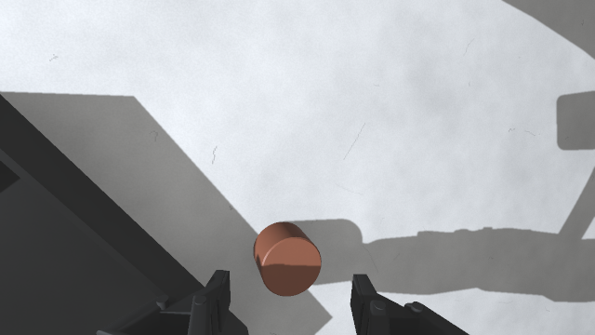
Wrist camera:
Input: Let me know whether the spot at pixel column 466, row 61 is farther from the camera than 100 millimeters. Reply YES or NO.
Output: YES
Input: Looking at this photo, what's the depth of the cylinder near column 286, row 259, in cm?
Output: 15.8 centimeters
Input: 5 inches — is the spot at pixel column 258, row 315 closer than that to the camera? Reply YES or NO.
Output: NO
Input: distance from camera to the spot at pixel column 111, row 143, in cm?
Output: 14.8 centimeters
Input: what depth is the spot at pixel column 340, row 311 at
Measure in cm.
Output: 20.4 centimeters
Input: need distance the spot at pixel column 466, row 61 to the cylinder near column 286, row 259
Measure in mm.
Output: 170 millimeters
